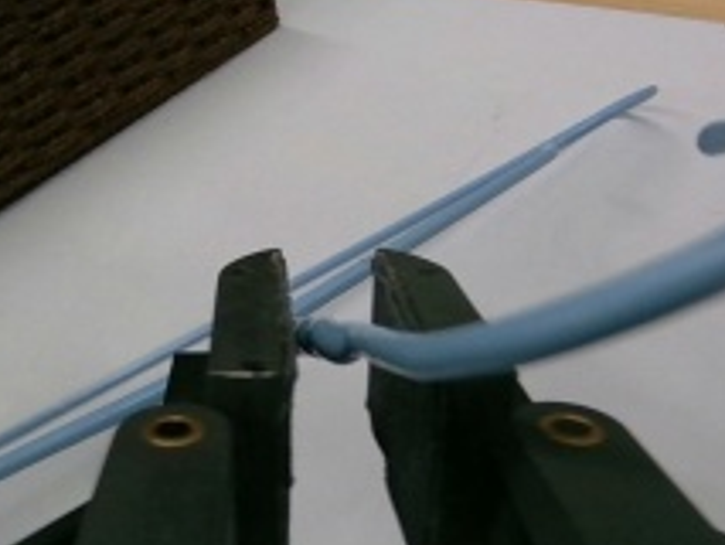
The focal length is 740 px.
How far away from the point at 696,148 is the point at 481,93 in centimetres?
9.3

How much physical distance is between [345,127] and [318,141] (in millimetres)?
15

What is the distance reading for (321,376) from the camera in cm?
22.9

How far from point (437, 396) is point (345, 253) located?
0.623ft

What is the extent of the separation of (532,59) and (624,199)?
0.349ft

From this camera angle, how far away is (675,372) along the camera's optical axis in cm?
20.8

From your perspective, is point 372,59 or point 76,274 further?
point 372,59

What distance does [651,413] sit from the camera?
200 mm

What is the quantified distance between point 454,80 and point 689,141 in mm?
106

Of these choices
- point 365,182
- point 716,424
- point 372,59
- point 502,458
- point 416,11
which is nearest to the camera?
point 502,458

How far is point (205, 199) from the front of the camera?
311 millimetres

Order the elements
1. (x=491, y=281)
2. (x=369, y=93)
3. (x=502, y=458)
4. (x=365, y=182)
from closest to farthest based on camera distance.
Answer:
(x=502, y=458) < (x=491, y=281) < (x=365, y=182) < (x=369, y=93)

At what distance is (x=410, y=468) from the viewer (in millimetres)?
86

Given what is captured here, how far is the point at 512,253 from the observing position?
25.3 centimetres

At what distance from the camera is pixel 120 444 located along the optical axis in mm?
68

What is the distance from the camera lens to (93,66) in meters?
0.345

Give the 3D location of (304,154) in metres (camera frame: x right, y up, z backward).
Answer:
(-0.026, 0.051, -0.322)

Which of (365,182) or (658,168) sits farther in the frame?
(365,182)

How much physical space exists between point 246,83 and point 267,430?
0.333m

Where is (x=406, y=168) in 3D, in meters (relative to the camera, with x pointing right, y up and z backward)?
(0.017, 0.041, -0.300)

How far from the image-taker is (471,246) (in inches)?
10.21

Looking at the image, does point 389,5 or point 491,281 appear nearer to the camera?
point 491,281

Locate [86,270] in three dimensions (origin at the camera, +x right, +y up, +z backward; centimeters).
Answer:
(-11.3, 0.1, -29.1)
